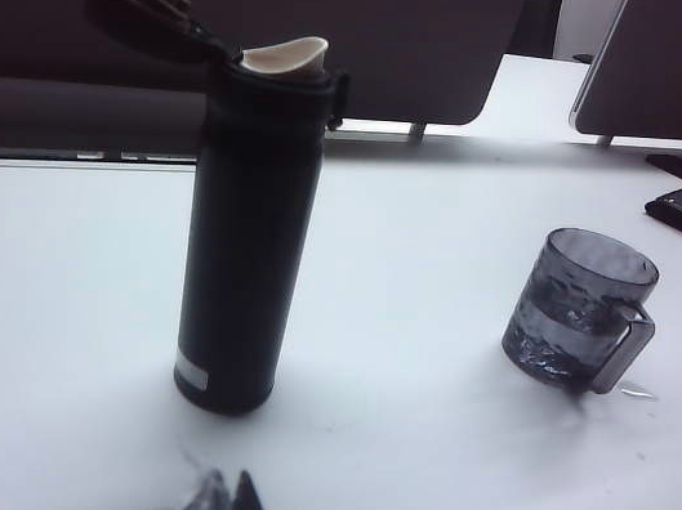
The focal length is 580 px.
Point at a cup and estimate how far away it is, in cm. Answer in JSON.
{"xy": [578, 309], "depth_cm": 39.9}
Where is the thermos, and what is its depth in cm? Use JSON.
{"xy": [252, 226], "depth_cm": 28.5}
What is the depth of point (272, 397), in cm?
37.0
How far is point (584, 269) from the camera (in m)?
0.390
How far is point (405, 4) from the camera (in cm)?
75.9
